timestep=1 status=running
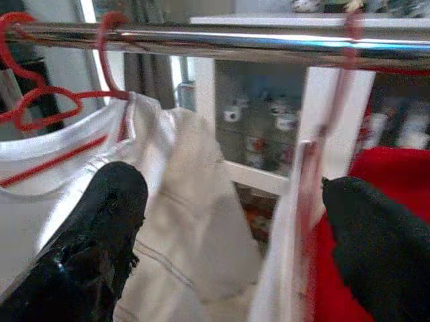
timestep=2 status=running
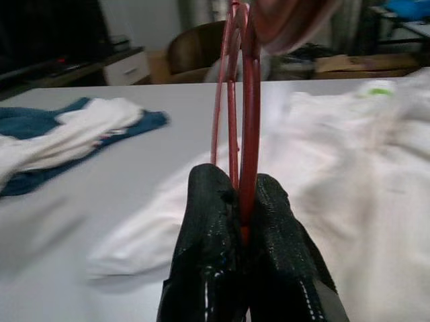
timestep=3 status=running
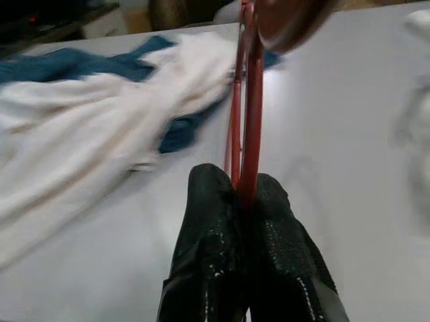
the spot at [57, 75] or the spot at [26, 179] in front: the spot at [26, 179]
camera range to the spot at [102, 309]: 17cm
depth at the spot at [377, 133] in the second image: 29cm
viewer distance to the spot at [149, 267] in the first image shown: 33cm
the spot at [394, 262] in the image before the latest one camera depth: 16cm
